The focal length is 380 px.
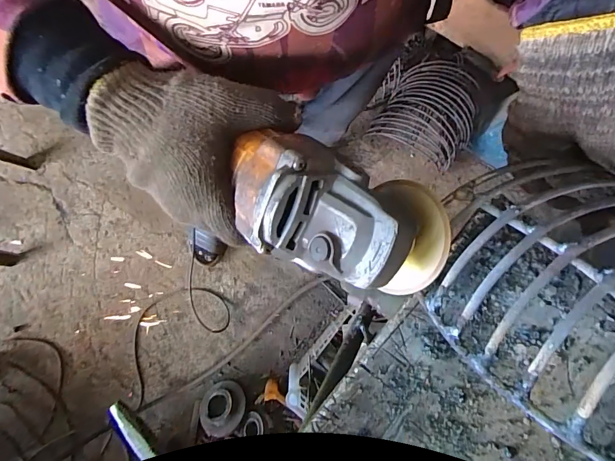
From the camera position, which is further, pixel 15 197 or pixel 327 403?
pixel 15 197

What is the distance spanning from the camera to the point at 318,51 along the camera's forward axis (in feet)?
0.859

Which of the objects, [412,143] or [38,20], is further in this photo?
[412,143]

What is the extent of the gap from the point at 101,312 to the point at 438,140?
1088mm

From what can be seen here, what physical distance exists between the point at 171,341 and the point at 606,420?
3.435ft

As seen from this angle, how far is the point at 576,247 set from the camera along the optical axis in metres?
0.191

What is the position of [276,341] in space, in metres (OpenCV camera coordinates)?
(-0.090, 0.321, 1.106)

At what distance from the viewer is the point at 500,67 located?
1.076 meters

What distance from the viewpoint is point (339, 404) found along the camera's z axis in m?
0.240

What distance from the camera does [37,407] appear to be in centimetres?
107.8

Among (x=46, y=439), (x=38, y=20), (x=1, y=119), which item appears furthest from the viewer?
(x=1, y=119)

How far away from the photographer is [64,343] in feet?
3.586

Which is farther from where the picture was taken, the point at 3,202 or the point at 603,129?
the point at 3,202

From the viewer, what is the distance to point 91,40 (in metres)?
0.235

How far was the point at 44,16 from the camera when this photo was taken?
22.1cm

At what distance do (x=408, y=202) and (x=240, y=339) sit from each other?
0.955 meters

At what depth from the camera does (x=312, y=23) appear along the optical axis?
233 mm

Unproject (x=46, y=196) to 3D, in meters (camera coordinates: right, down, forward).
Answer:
(-0.782, -0.103, 1.150)

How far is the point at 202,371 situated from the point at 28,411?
0.495 meters

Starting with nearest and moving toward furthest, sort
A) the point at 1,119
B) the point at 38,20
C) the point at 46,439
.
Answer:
the point at 38,20 → the point at 46,439 → the point at 1,119

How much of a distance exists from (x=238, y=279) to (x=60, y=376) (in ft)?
1.829

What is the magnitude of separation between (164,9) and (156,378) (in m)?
1.064

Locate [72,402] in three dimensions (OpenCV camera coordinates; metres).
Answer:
(-0.641, 0.469, 1.046)
